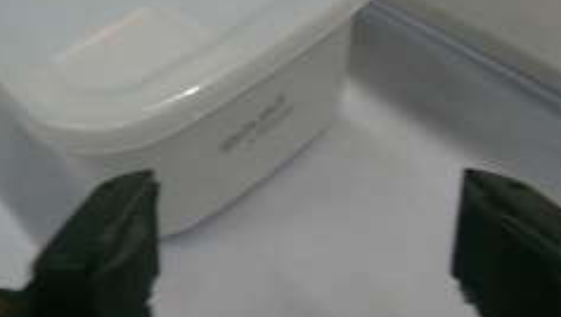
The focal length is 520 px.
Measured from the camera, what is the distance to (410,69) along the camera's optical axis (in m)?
0.219

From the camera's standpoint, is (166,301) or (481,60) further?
(481,60)

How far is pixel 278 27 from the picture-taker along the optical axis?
0.468 feet

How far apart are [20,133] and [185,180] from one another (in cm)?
9.4

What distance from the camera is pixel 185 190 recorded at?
6.32 inches

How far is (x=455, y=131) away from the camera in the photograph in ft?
0.649

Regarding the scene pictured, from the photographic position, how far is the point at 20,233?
17.9 cm

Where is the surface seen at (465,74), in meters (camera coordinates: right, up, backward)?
(0.076, 0.034, -0.215)

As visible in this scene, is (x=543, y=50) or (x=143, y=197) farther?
(x=543, y=50)

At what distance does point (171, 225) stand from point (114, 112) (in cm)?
5.7

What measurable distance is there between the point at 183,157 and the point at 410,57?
0.119 metres

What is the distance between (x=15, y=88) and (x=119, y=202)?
0.226 feet

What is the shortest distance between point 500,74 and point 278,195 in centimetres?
10.5

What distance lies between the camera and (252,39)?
139mm

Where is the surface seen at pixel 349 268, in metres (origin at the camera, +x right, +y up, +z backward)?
(0.022, -0.036, -0.166)

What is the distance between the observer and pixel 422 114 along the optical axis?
8.02 inches

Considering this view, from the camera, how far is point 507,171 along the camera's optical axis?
0.185 meters

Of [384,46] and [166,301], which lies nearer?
[166,301]

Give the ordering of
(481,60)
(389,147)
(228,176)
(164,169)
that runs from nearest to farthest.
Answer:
1. (164,169)
2. (228,176)
3. (389,147)
4. (481,60)

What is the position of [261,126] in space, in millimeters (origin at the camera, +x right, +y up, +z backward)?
(-6, 10, -166)

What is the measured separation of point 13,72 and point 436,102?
0.496 ft

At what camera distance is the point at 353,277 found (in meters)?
0.164

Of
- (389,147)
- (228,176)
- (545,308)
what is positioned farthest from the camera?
(389,147)
